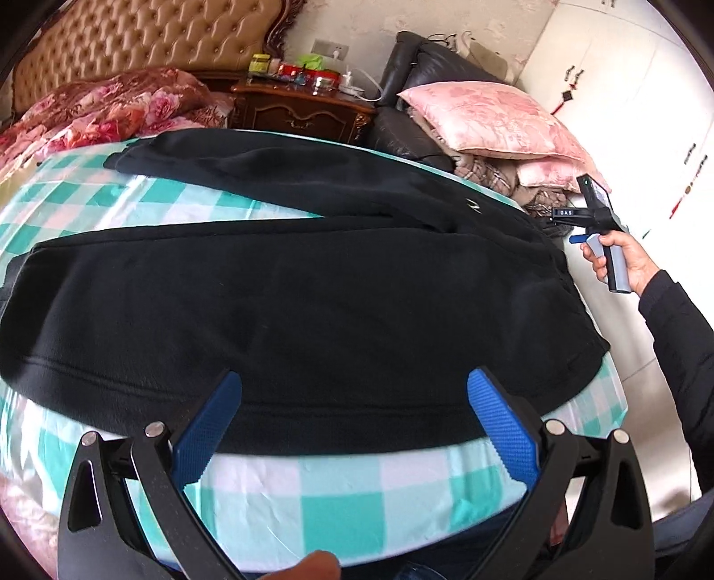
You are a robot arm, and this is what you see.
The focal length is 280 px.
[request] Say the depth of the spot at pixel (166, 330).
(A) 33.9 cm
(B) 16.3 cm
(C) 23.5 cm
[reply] (B) 16.3 cm
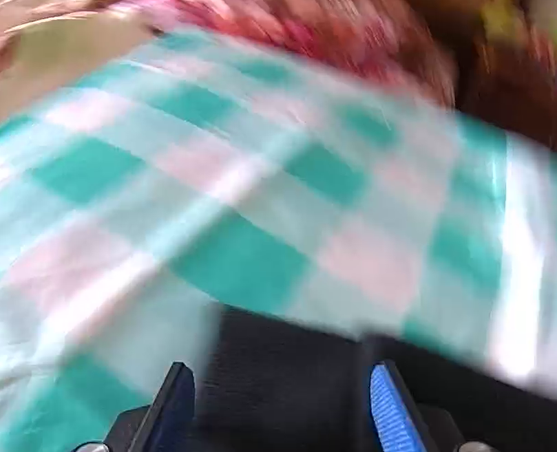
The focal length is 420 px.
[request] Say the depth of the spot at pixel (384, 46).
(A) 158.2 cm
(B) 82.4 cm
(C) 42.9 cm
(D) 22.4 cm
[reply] (B) 82.4 cm
